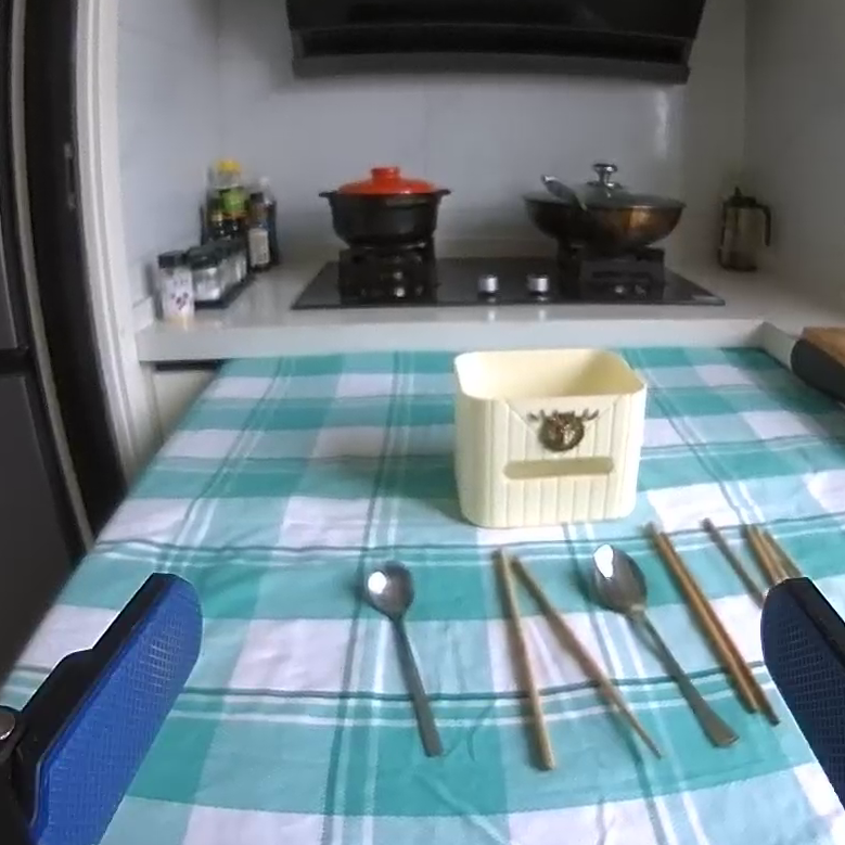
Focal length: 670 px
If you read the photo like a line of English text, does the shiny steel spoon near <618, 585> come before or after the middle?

After

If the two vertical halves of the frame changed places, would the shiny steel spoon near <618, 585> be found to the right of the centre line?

No

